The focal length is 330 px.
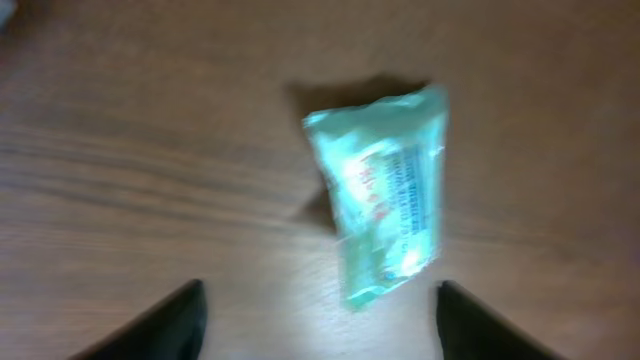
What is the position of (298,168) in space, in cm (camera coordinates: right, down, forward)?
(-1.1, -0.6, 18.8)

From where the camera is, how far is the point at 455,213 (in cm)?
24.0

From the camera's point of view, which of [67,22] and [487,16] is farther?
[487,16]

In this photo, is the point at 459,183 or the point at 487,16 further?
the point at 459,183

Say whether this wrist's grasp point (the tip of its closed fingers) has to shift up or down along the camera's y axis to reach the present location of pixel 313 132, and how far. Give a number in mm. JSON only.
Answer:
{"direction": "up", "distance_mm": 60}

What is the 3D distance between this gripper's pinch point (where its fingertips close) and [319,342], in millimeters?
178

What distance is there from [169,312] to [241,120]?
0.373ft

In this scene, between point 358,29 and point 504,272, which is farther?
point 504,272

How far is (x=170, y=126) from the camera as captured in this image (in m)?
0.159

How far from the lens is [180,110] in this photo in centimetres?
15.8

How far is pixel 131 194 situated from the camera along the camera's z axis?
0.165 metres

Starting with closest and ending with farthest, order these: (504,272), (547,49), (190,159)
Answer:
(190,159), (547,49), (504,272)

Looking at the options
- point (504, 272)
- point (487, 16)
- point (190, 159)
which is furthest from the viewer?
point (504, 272)

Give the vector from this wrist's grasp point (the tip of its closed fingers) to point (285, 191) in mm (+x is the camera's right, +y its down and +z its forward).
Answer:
(-18, -27, 96)

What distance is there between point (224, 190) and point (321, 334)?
0.140 meters

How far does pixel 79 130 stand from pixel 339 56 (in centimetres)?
13.0

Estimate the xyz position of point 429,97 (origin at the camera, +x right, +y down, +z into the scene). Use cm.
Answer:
(6.7, -4.8, 19.2)

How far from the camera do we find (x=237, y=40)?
154 mm

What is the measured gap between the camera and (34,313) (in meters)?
0.173

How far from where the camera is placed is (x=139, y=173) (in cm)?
16.3

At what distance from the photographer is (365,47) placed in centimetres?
17.4

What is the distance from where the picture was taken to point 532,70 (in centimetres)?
21.3

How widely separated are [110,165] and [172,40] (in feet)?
0.221

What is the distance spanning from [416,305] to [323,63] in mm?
206

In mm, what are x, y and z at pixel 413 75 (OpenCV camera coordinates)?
(56, -60, 188)

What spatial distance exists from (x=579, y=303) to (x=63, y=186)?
470 millimetres

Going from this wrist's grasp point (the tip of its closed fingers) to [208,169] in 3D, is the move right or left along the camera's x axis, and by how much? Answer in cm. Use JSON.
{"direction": "left", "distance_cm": 5.8}
